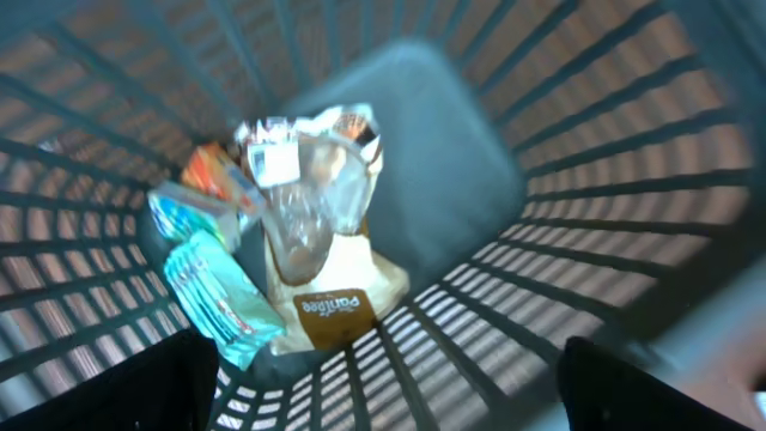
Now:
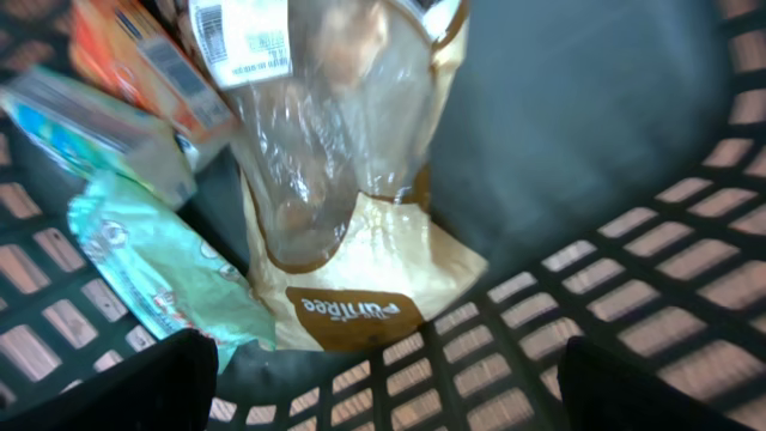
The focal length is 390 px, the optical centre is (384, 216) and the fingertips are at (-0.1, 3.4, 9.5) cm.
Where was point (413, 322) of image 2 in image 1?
[369, 316]
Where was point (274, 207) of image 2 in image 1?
[287, 251]
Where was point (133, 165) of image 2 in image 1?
[219, 224]
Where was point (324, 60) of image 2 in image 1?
[314, 172]
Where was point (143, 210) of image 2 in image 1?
[217, 251]
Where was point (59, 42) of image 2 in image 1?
[175, 170]
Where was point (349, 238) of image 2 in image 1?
[329, 259]
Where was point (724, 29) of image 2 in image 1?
[513, 151]
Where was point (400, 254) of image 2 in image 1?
[357, 264]
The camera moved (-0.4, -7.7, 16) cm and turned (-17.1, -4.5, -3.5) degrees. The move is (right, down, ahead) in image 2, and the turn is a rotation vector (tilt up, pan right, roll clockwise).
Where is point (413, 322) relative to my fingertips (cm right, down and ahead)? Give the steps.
Match in image 1: (369, 316)
Lens distortion: small
Without the rotation = (369, 316) rotated by (17.1, 4.5, 3.5) degrees = (397, 197)
Shift in y = 197 − 322 = -125 px
Pixels from centre = 197 − 216 = -19 px
Depth = (focal length × move down − pixels from centre × move ahead) ÷ shift = (390 × (-7.7) − (-19) × 16) ÷ (-125) = (-3003 − (-304)) ÷ (-125) = -2699 ÷ (-125) = 21.6 cm
Right of the camera = (x − centre x) × depth ÷ focal length = (413 − 384) × 21.6 ÷ 390 = 1.6 cm
Down from the camera = (y − centre y) × depth ÷ focal length = (322 − 216) × 21.6 ÷ 390 = 5.9 cm
Offset = (right, down, depth) − fingertips = (1.6, 5.9, 21.6) − (-0.1, 3.4, 9.5) = (1.7, 2.5, 12.1) cm
Is that point where the fingertips would close? no
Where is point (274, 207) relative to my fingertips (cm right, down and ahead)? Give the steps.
Match in image 1: (287, 251)
Lens distortion: small
Without the rotation = (287, 251) rotated by (17.1, 4.5, 3.5) degrees = (319, 129)
Shift in y = 129 − 207 = -78 px
Pixels from centre = 129 − 216 = -87 px
Depth = (focal length × move down − pixels from centre × move ahead) ÷ shift = (390 × (-7.7) − (-87) × 16) ÷ (-78) = (-3003 − (-1392)) ÷ (-78) = -1611 ÷ (-78) = 20.7 cm
Right of the camera = (x − centre x) × depth ÷ focal length = (274 − 384) × 20.7 ÷ 390 = -5.8 cm
Down from the camera = (y − centre y) × depth ÷ focal length = (207 − 216) × 20.7 ÷ 390 = -0.5 cm
Offset = (right, down, depth) − fingertips = (-5.8, -0.5, 20.7) − (-0.1, 3.4, 9.5) = (-5.7, -3.9, 11.2) cm
Is that point where the fingertips would close? no
